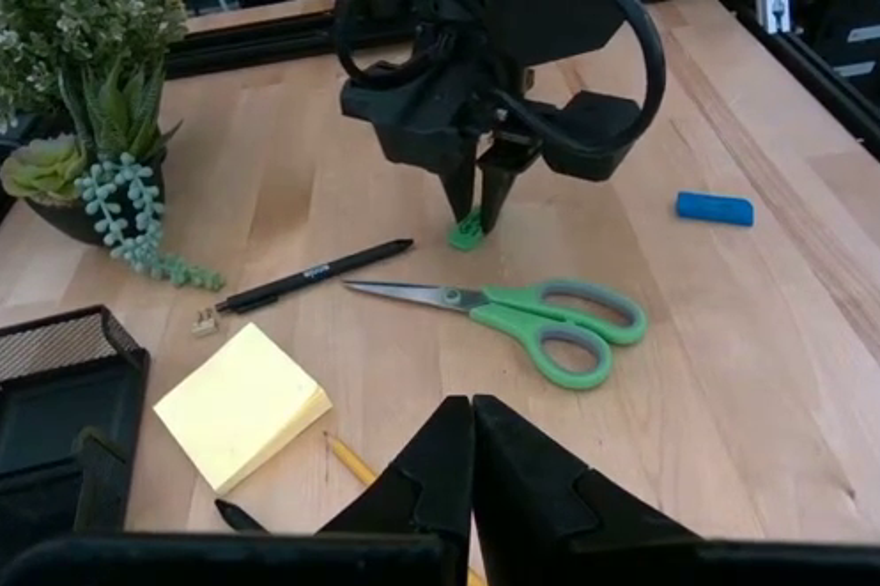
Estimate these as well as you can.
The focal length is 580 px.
How far ahead of your fingertips is the green-handled scissors at (x=526, y=317), counting only the way the gripper faces (centimetres)? 23.1
Determine whether the black pen at (x=316, y=277) is within 20 centimeters of the end-effector fingertips. Yes or no? No.
How much left-right adjustment before the fingers are lined up with the green-handled scissors at (x=526, y=317) (centimetres)? 5.6 to the right
